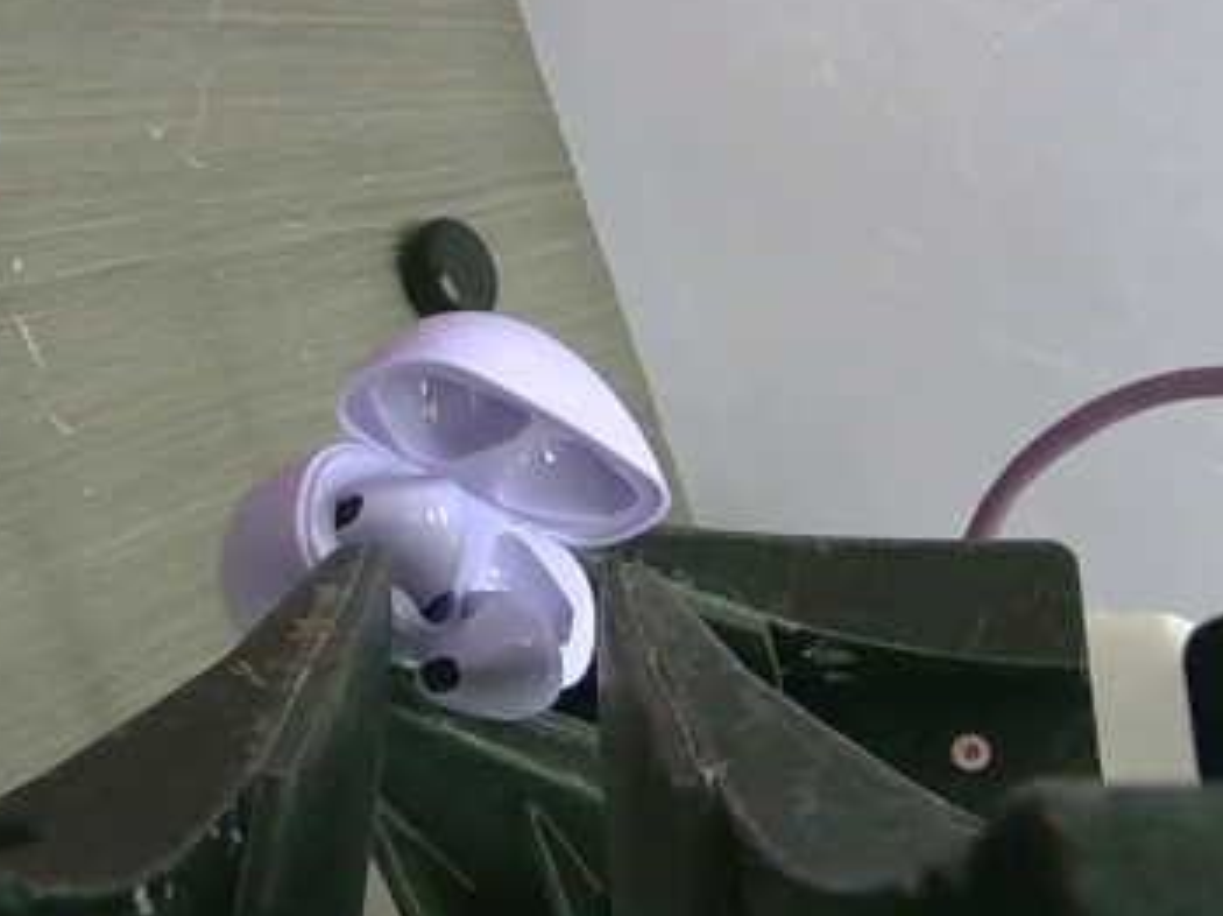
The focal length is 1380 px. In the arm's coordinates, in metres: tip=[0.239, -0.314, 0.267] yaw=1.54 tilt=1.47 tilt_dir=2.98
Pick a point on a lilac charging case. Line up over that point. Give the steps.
Lilac charging case: at (483, 403)
Spot straight below the gripper: (434, 598)
Gap right in the picture ≈ -0.002 m
Gap up in the picture ≈ 0.021 m
Picture right, in the arm's axes = (cos(yaw), sin(yaw)) = (cos(1.54), sin(1.54)) = (0.031, 1.000)
Picture up, in the arm's axes = (-sin(yaw), cos(yaw)) = (-1.000, 0.031)
Move = gap right × picture right + gap up × picture up = -0.002 × (0.031, 1.000) + 0.021 × (-1.000, 0.031) = (-0.021, -0.001) m
Goal = tip + move = (0.239, -0.314) + (-0.021, -0.001) = (0.218, -0.315) m
Length of the move = √((-0.021)² + (-0.001)²) = 0.021 m
Lined up to begin with (within 0.02 m)? 0.021 ≥ 0.02, so no
